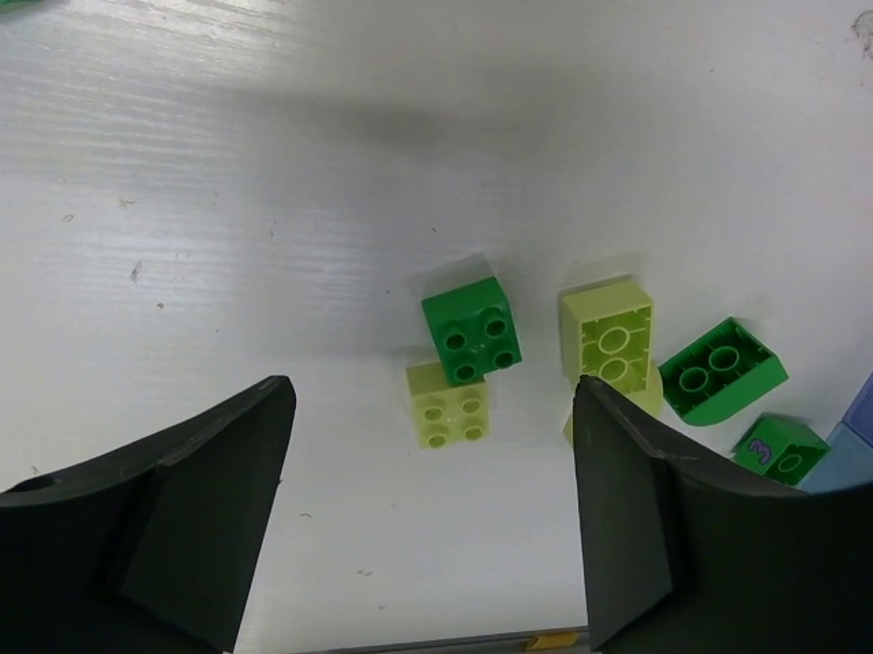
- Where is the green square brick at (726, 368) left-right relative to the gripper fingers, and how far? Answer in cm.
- Right by 13.4 cm
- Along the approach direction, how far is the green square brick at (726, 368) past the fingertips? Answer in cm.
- 5.7 cm
